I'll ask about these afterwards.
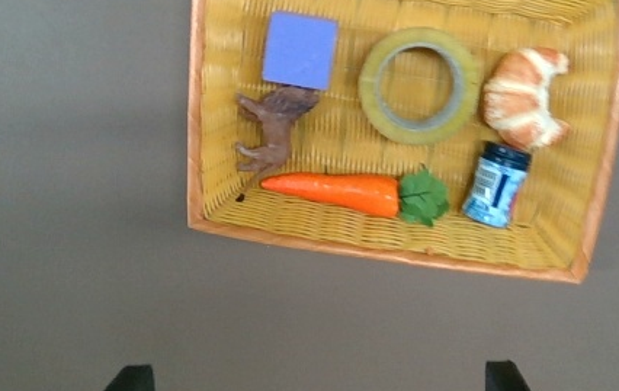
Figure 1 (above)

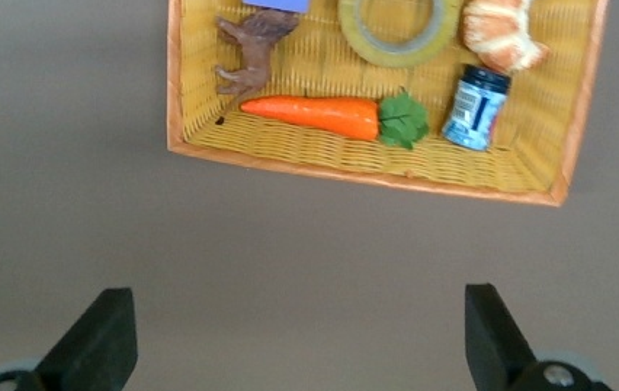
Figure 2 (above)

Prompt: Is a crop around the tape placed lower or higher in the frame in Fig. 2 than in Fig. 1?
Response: higher

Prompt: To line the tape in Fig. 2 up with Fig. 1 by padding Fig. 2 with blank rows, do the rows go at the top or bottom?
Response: top

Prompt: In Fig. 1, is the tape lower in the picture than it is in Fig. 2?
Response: yes

